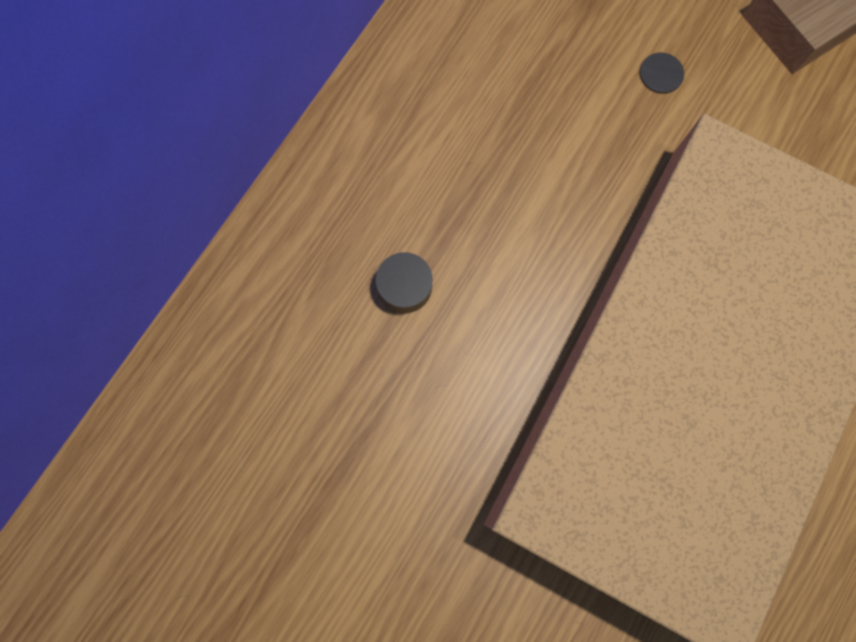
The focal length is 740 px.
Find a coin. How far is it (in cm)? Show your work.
Location: (662, 72)
Edges: (639, 73), (684, 73)
Span in pixels = 684 − 639 = 45 px
Actual span ≈ 2.6 cm
Distance from the camera = focal length × actual span / span in pixels = 740 × 2.6 / 45 = 42.8 cm
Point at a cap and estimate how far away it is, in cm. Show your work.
Location: (404, 282)
Edges: (404, 252), (404, 313)
Span in pixels = 313 − 252 = 61 px
Actual span ≈ 3.2 cm
Distance from the camera = focal length × actual span / span in pixels = 740 × 3.2 / 61 = 38.8 cm
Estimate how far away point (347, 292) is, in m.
0.400
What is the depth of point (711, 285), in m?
0.355
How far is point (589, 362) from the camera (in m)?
0.346
